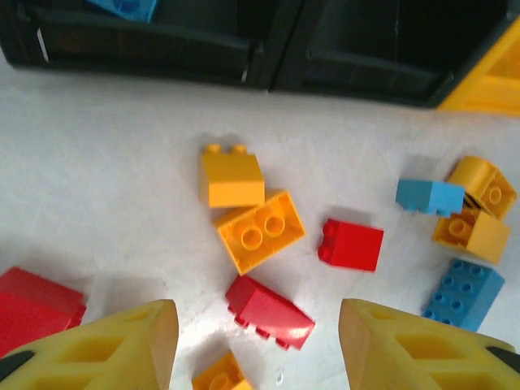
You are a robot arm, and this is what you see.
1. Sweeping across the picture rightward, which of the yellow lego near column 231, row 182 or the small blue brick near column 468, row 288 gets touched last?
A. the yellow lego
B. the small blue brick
B. the small blue brick
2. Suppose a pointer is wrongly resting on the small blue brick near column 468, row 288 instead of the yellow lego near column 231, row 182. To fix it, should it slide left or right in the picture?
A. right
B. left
B. left
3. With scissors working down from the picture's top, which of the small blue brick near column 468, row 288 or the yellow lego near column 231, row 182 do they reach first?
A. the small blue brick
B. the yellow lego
B. the yellow lego
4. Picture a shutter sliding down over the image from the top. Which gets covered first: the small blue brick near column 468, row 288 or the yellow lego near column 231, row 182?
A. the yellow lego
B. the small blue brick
A. the yellow lego
